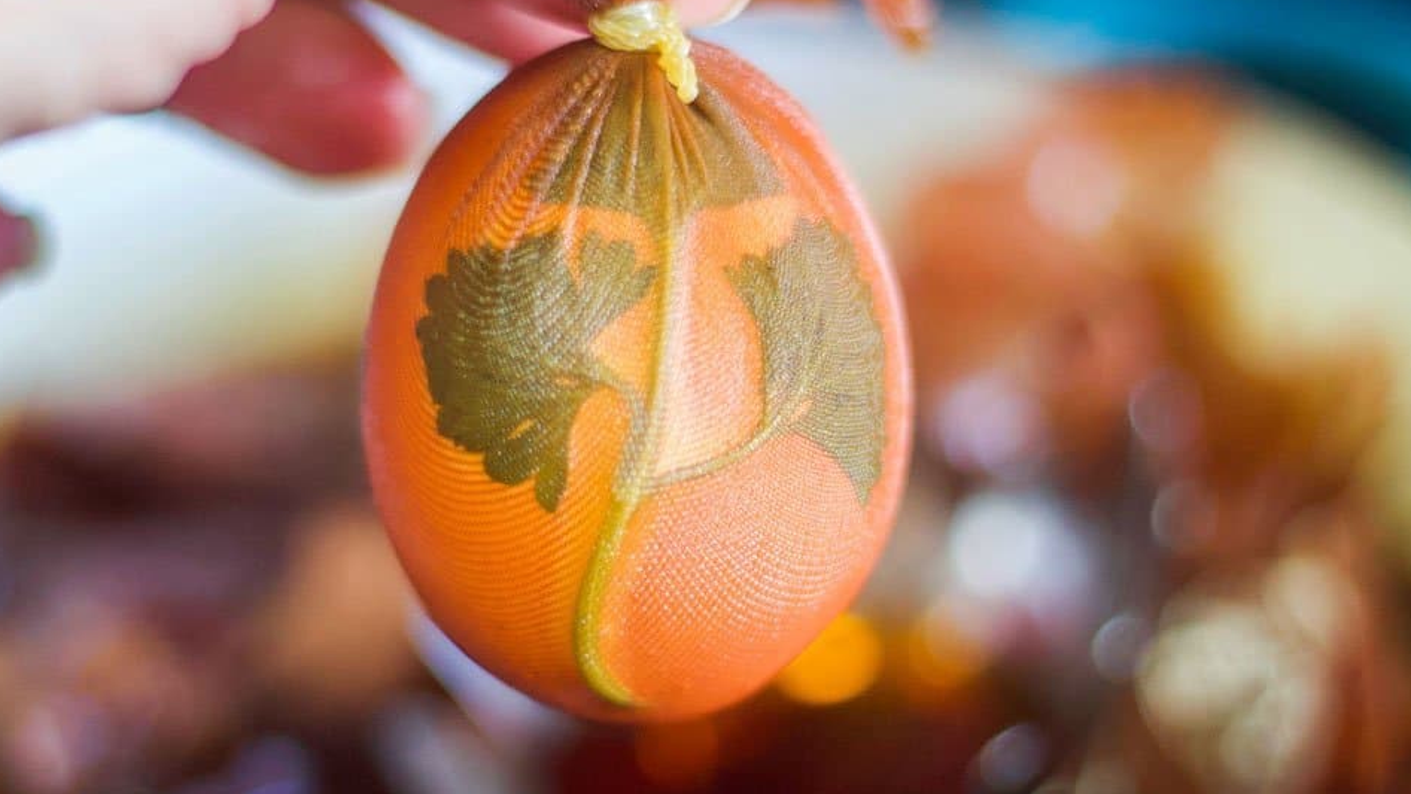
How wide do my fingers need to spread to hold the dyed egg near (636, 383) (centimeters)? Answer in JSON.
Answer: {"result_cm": 4.3}
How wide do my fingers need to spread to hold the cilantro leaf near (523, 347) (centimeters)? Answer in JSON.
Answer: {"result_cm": 1.9}
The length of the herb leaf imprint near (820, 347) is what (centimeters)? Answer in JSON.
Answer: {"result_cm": 2.3}
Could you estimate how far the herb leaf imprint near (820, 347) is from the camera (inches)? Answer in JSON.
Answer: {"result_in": 7.4}
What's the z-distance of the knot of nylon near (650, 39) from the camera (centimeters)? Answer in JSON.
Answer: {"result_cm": 18.9}
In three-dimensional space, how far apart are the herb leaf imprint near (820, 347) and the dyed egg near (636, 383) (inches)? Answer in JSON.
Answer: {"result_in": 0.6}
